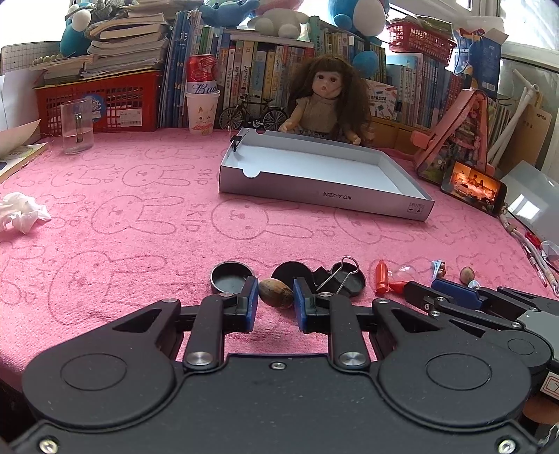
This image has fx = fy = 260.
From where the camera stands, is the brown nut at 276,292 or the red basket at 101,103 closer? Reply in plain English.
The brown nut is nearer the lens.
What's the camera depth reading for the black binder clip at 344,278? Reply in plain English.
206 millimeters, roughly.
The spot at 147,52 vs the spot at 361,259, which is nearer the lens? Reply in plain English.
It looks like the spot at 361,259 is nearer.
am i right that the spot at 446,140 is further from camera than the spot at 447,73
True or false?
false
Tell me how far into the scene the spot at 427,274 sits, measured from the camera. Reply in plain English.
I'd estimate 246 millimeters.
